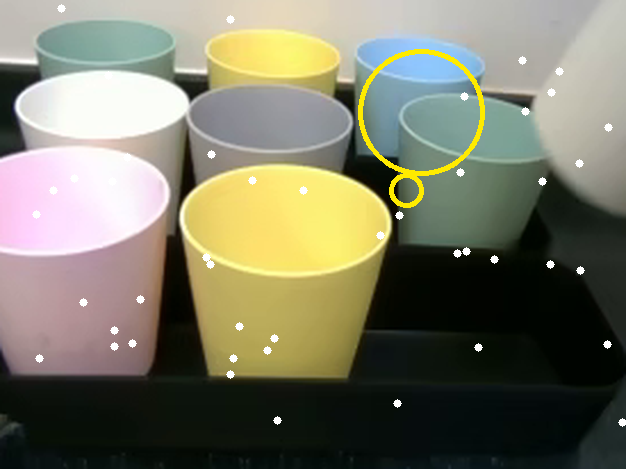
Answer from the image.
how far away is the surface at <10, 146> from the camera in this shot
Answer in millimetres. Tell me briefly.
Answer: Close to 478 mm.
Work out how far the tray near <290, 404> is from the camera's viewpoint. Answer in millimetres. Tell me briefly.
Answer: I'd estimate 265 mm.
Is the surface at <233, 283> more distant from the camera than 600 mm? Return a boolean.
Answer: False
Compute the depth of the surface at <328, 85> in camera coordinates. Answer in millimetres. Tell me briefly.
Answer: Approximately 396 mm.
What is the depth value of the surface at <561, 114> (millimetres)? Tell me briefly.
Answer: The surface at <561, 114> sits about 217 mm away.
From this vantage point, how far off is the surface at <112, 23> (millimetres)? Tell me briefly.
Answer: I'd say 425 mm.
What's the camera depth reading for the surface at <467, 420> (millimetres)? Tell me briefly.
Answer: Estimated at 273 mm.
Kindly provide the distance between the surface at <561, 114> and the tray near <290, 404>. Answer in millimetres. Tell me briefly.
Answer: I get 136 mm.
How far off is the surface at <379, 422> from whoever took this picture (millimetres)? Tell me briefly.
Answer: Depth: 273 mm.
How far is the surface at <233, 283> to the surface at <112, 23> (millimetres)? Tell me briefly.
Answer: About 244 mm.
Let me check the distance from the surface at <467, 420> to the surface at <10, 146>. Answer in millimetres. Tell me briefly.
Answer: 347 mm
